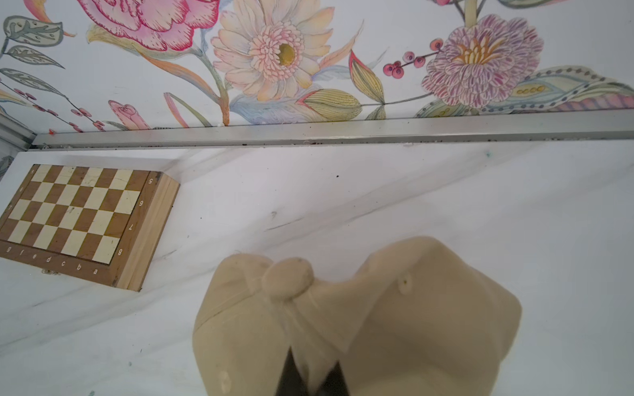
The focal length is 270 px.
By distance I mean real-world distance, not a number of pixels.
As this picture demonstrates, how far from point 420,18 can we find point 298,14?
98 millimetres

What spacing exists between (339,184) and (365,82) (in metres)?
0.100

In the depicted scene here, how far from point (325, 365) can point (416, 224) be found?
0.177m

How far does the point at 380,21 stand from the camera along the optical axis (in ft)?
0.738

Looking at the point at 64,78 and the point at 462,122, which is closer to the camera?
the point at 462,122

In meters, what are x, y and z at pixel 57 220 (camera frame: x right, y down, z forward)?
(-0.299, 0.024, 0.299)

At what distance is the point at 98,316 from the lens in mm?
272

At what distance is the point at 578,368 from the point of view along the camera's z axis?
17.1 centimetres

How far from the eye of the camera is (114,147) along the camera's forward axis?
415mm

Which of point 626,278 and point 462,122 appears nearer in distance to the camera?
point 626,278

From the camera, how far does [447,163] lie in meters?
0.251

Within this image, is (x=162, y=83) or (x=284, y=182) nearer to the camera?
(x=284, y=182)

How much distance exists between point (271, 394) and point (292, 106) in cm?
27.2

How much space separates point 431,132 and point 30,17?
42.2cm

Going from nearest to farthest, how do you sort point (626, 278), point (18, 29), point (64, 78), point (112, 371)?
point (626, 278) → point (112, 371) → point (18, 29) → point (64, 78)

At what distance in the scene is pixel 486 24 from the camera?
218 mm

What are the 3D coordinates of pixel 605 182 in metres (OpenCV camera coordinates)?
(0.220, -0.011, 0.212)

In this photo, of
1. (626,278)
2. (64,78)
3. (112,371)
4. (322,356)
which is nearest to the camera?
(322,356)

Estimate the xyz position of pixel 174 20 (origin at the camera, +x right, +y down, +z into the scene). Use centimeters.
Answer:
(-13.2, -15.2, 24.8)

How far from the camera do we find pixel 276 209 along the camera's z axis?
270 millimetres

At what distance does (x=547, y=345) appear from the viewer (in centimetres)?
17.9

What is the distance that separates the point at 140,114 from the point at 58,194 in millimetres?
136

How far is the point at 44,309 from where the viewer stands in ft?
0.962
